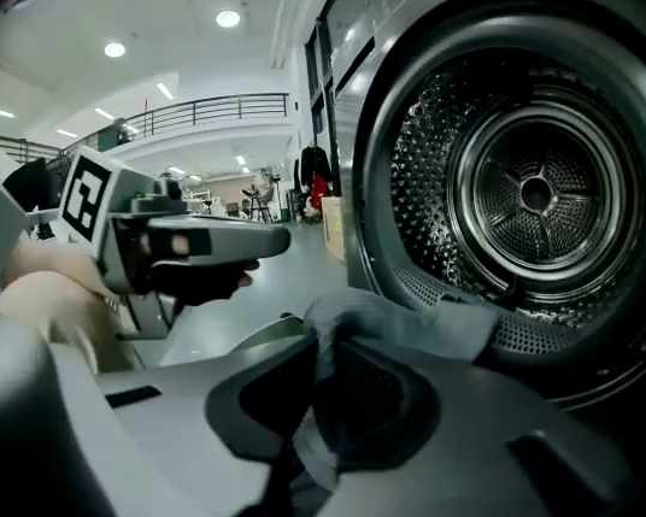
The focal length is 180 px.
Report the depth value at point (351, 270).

Approximately 0.45 m

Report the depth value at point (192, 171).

Approximately 4.57 m

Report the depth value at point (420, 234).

Approximately 0.51 m

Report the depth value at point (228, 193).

Approximately 5.23 m

